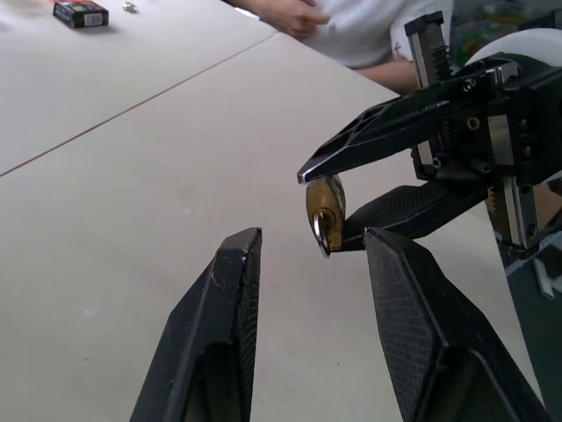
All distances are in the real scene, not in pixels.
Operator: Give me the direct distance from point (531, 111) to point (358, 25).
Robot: 28.9 inches or so.
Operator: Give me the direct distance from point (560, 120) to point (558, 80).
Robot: 0.6 inches or so.
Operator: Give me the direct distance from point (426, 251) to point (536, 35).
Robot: 5.2 inches or so.
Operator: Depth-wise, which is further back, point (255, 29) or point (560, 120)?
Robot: That would be point (255, 29).
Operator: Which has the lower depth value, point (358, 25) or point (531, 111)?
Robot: Going with point (531, 111).
